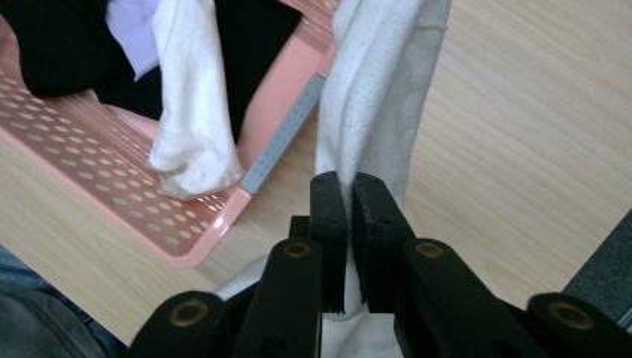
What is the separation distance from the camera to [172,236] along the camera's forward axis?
8.47 inches

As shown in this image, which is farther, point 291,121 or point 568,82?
point 568,82

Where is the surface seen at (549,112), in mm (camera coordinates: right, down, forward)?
(180, -51, 248)

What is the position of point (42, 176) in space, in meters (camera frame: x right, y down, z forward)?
(-0.253, -0.002, 0.298)

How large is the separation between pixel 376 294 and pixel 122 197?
8.05 inches

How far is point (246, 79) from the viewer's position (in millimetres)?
264

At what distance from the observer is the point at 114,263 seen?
293 mm

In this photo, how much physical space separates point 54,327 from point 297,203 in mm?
272

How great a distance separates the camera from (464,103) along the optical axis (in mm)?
255

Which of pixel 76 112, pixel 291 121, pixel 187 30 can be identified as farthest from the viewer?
pixel 76 112

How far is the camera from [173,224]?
23.1cm

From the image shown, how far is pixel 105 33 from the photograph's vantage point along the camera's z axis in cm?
26.2

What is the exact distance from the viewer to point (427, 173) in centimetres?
26.0

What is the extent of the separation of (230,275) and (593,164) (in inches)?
11.98

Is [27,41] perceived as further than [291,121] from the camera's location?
Yes

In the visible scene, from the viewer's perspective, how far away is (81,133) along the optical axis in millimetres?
264

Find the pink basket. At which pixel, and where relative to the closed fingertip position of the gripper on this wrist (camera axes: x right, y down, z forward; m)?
(185, 236), offset (-0.100, 0.034, 0.114)

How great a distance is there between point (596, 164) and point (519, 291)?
0.374ft

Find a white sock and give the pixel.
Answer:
[380,96]
